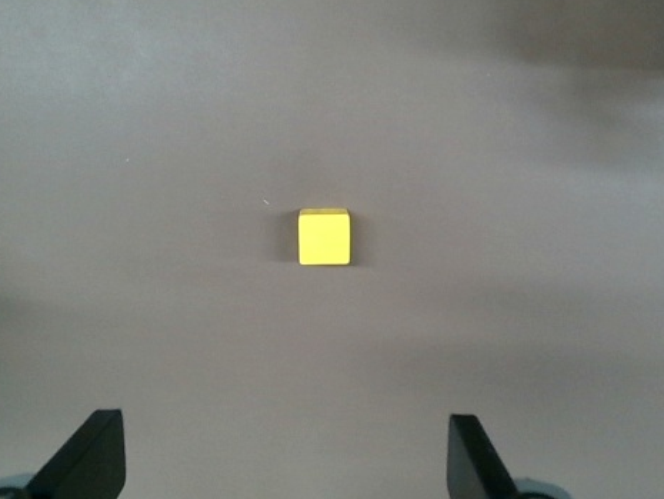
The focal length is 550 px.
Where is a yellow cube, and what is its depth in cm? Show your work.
Pixel: (322, 225)
Edges: (324, 209), (324, 263)
Span in the image = 263 - 209 = 54 px
True span ≈ 5.3 cm
Distance from the camera = focal length × true span / span in the image = 550 × 5.3 / 54 = 54.0 cm
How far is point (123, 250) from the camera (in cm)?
59.0
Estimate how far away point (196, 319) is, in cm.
60.3
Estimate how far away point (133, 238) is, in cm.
58.8
